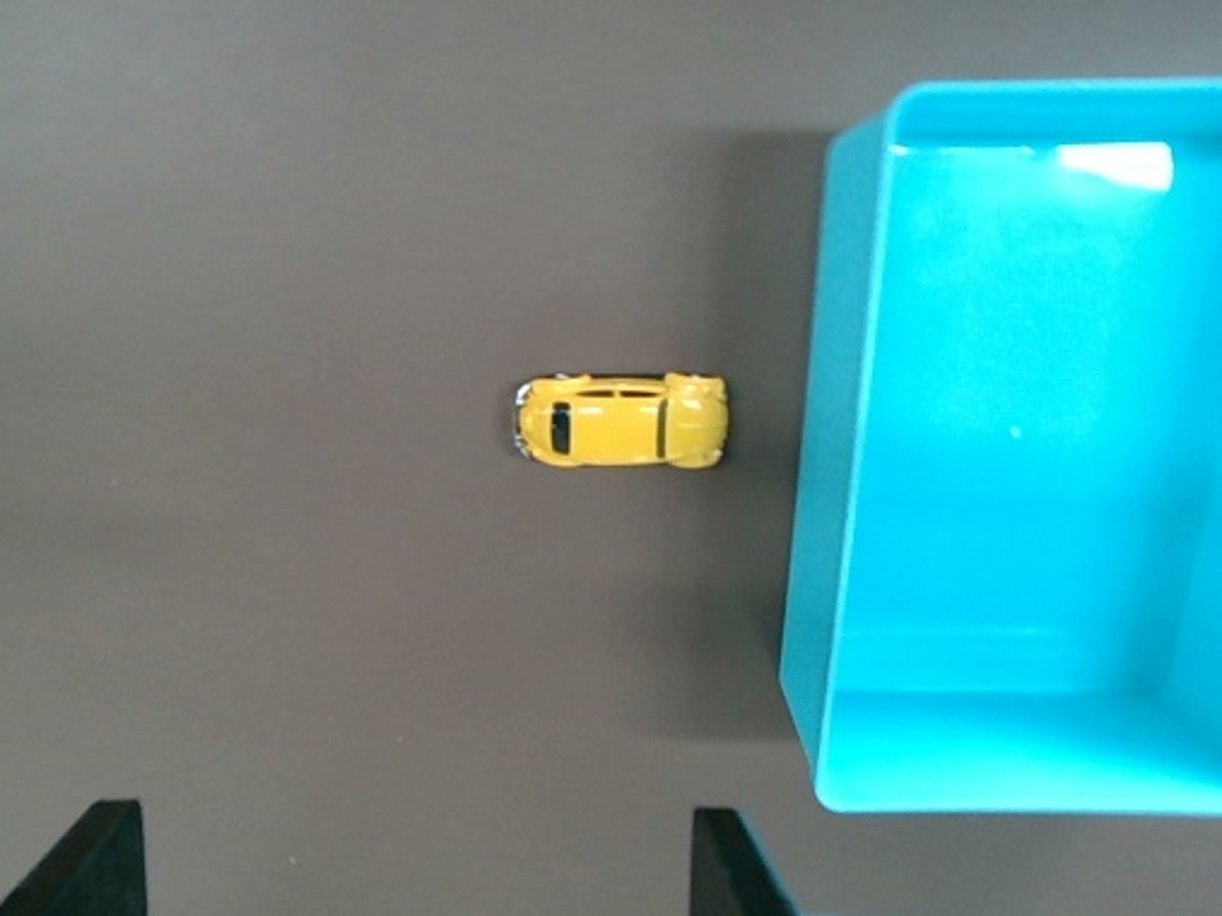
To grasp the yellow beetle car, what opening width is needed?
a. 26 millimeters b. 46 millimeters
b.
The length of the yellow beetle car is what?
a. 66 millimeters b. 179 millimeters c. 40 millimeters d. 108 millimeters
d.
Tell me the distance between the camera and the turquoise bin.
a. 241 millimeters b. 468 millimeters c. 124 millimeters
b.
